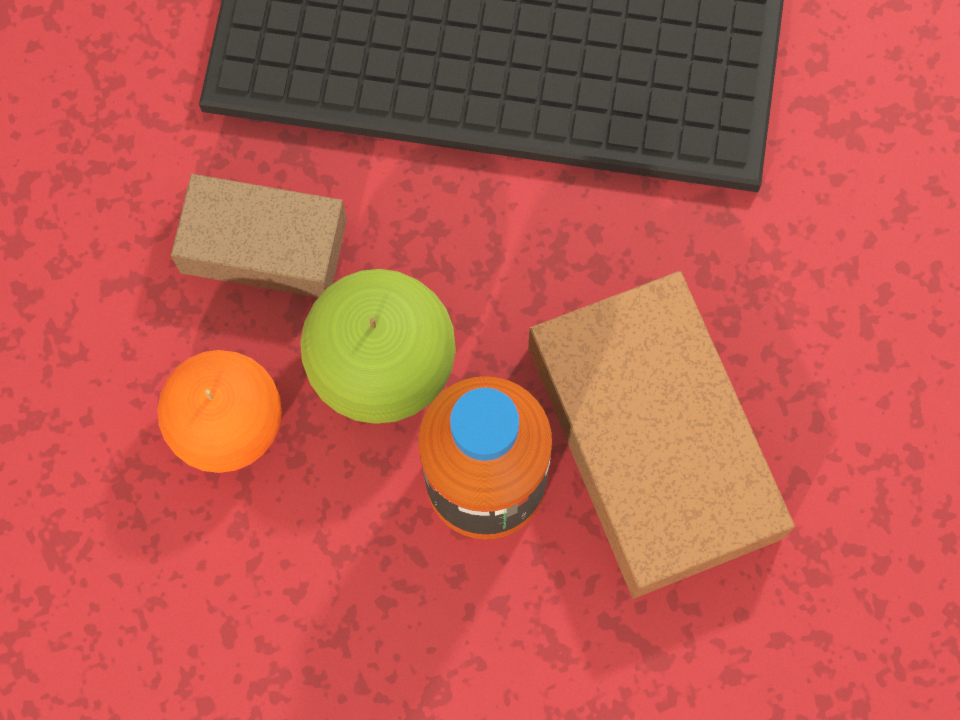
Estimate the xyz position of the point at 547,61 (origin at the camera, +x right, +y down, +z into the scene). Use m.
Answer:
(0.036, -0.160, 0.918)

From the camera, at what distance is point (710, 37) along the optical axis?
91.8 cm

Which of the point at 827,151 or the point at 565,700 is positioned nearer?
the point at 565,700

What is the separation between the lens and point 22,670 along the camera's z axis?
2.783ft

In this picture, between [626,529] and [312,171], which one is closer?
[626,529]

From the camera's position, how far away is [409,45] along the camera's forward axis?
0.918 meters

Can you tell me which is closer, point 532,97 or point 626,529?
point 626,529

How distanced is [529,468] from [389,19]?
284 millimetres

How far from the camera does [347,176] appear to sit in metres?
0.916

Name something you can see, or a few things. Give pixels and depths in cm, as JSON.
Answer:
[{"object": "box", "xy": [658, 434], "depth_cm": 83.8}]

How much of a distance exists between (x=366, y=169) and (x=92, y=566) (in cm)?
25.1

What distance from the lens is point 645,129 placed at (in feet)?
2.976

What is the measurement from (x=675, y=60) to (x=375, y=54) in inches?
6.30

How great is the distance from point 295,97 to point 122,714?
0.330 metres

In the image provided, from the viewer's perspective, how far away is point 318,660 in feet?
2.783

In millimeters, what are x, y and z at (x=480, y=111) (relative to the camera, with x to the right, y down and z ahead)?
(0, -131, 907)

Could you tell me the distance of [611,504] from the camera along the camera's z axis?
2.719ft

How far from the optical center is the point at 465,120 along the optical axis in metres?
0.909
